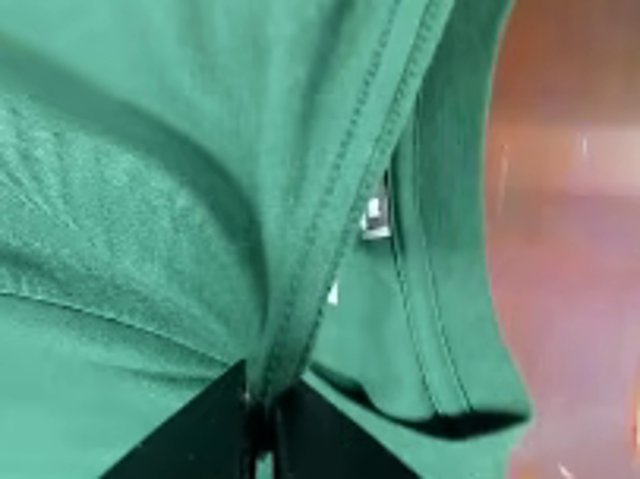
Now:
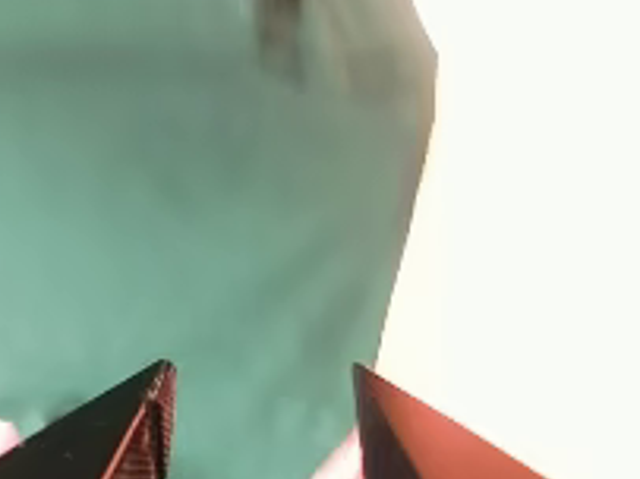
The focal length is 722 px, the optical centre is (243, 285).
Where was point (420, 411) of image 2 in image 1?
on the gripper
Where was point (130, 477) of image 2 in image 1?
on the gripper
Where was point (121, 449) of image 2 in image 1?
on the gripper
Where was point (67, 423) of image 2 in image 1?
on the gripper
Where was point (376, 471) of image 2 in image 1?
on the gripper
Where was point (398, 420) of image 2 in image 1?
on the gripper
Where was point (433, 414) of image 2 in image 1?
on the gripper
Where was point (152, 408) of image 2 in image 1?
on the gripper
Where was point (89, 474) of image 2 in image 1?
on the gripper
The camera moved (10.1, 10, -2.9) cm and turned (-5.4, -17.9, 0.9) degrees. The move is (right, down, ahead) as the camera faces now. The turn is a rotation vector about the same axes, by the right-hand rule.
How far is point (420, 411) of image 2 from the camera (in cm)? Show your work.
In image 1: it moves with the camera, so can't triangulate
Depth by eye: about 16.2 cm
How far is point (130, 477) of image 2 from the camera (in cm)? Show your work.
In image 1: it moves with the camera, so can't triangulate
Depth by eye: about 15.9 cm
